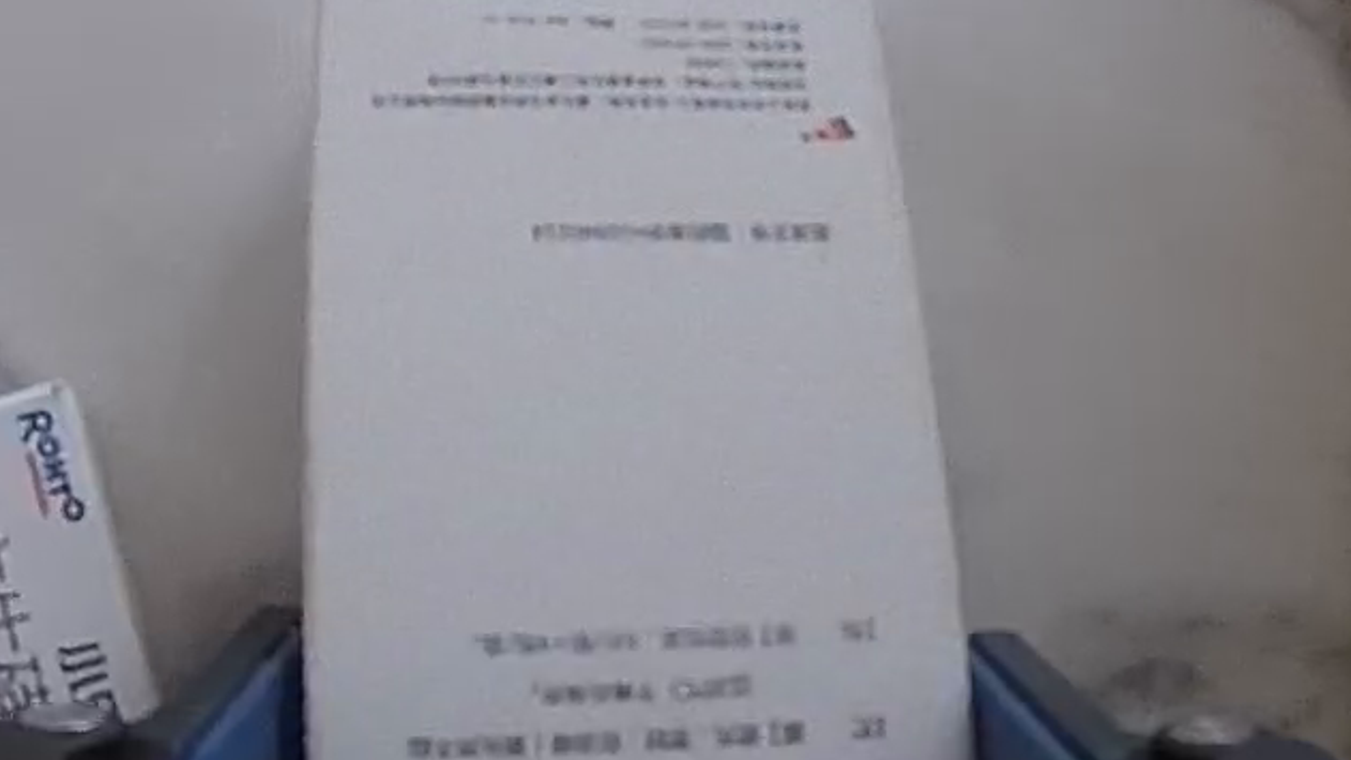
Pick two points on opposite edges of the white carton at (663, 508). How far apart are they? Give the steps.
Actual size ≈ 5.8 cm
Edges: (305, 517), (949, 502)
Size in pixels = √((949 − 305)² + (517 − 502)²) = 644 px
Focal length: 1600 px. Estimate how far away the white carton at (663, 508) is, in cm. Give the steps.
Distance = focal length × actual size / size in pixels = 1600 × 5.8 / 644 = 14.4 cm
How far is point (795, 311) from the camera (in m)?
0.151
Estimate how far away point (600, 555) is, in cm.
13.8
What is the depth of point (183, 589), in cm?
17.7
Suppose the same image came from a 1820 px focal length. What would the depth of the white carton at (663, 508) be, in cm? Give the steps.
Distance = focal length × actual size / size in pixels = 1820 × 5.8 / 644 = 16.4 cm
